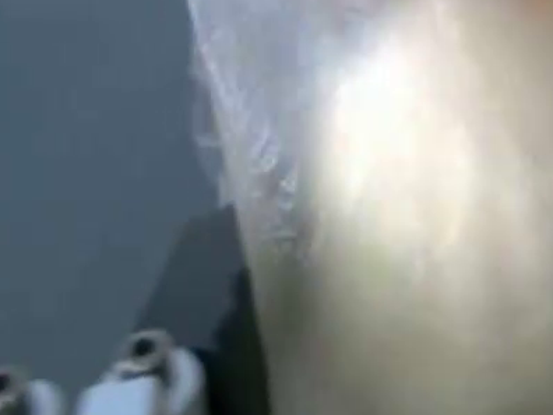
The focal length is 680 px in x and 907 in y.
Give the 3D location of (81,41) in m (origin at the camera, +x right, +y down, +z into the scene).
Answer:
(-0.056, -0.037, 0.216)

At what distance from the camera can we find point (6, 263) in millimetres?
168

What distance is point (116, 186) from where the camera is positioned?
0.177m

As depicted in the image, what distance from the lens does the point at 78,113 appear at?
0.642ft

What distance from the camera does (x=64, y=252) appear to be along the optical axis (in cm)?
16.7

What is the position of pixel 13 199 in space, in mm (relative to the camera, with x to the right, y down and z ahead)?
(-62, -2, 180)

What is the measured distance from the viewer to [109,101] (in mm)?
197

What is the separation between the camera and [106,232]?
6.63 inches

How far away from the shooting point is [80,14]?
0.225 meters

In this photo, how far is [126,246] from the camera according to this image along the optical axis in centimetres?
16.4

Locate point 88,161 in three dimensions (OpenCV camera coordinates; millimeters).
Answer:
(-46, -9, 184)

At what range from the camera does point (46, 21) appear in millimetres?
225
